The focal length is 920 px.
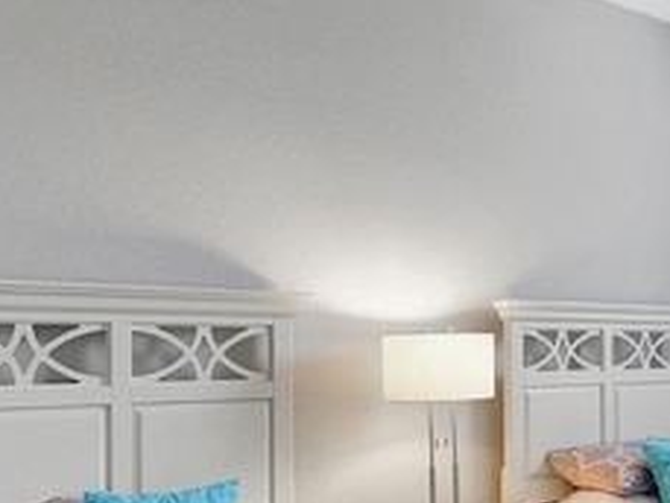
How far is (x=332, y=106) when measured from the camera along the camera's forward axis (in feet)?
10.8

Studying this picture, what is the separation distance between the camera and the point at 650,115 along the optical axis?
4.20 meters

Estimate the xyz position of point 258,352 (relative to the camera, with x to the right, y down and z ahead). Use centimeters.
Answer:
(-22, 33, 301)

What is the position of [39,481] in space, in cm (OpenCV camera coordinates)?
(-75, 62, 258)

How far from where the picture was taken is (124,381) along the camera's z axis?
2734mm

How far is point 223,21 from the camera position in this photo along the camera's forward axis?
3140mm

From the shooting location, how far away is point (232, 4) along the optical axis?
3165 mm

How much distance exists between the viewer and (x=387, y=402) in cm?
326

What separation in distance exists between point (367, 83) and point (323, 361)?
38.8 inches

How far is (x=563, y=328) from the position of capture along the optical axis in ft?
11.9

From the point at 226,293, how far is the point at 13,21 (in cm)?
90

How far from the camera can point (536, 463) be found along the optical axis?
3431 millimetres

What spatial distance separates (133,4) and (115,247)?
711mm

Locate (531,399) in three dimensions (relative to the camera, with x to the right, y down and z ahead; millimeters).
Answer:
(756, 568, 3466)

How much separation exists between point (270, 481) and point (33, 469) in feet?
2.25

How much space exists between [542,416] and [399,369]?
0.80m

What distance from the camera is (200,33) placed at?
3.09 metres

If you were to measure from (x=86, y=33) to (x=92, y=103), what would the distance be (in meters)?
0.20
